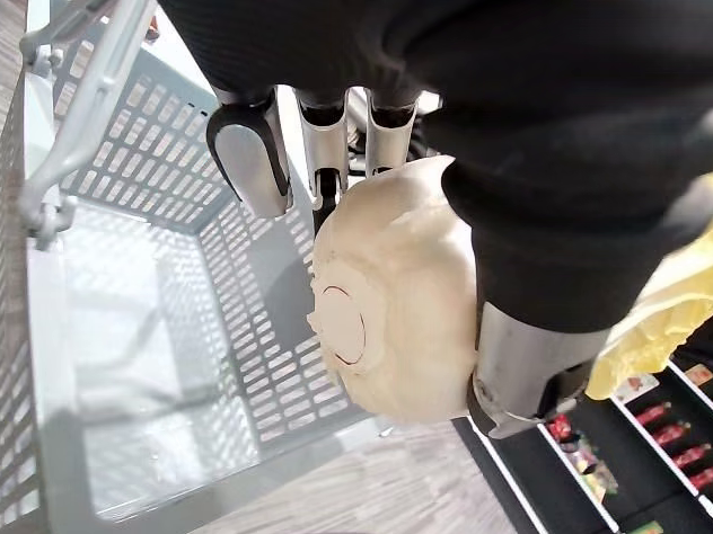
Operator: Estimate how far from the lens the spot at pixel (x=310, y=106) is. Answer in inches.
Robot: The camera is 5.2 inches from the spot at pixel (x=310, y=106).
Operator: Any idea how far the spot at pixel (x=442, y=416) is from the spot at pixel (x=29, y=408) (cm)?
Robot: It comes to 18.4 centimeters.
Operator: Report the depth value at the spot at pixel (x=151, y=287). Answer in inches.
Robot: 16.2 inches or so.
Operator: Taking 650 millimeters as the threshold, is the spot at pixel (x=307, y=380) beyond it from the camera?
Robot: no
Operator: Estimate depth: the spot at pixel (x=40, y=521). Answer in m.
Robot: Roughly 0.140 meters.
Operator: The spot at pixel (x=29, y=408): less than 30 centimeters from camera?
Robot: yes
